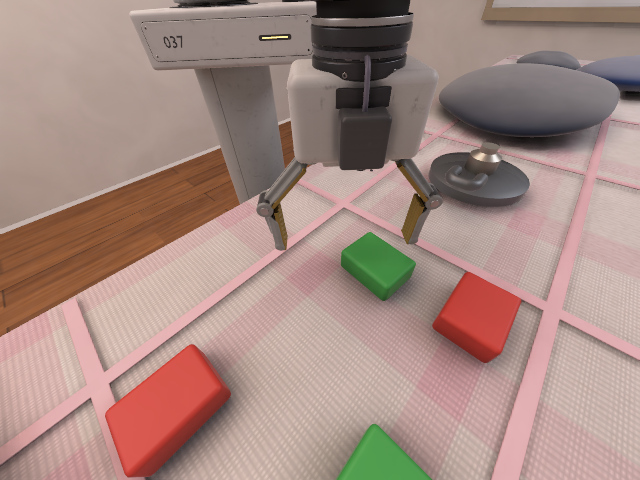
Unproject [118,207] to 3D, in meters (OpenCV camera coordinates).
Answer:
(-1.271, -0.205, 1.496)

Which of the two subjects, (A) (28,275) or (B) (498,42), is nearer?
(A) (28,275)

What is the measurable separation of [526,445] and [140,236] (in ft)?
5.290

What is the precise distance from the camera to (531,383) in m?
0.228

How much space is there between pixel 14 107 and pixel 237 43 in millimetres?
1678

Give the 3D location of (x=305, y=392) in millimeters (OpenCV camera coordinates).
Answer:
(-14, 150, 233)

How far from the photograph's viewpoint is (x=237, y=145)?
0.604 meters

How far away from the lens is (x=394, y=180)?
1.606ft

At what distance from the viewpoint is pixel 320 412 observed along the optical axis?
22.1 centimetres

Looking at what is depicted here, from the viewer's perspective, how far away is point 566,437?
20.3 centimetres

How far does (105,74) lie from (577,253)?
7.177 ft

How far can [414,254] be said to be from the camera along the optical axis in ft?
1.149

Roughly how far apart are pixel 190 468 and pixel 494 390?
0.281 meters

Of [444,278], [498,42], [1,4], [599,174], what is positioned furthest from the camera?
[498,42]

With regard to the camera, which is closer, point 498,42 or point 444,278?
point 444,278

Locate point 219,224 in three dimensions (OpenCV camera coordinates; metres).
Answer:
(-0.174, -0.027, 0.411)

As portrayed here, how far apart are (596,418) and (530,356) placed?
5.9 cm

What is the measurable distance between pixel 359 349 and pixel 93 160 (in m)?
2.080

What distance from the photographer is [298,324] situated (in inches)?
11.06

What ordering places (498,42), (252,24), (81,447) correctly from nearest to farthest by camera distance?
(81,447) < (252,24) < (498,42)

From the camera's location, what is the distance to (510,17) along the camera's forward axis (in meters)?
1.512

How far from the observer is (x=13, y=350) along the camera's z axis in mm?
270
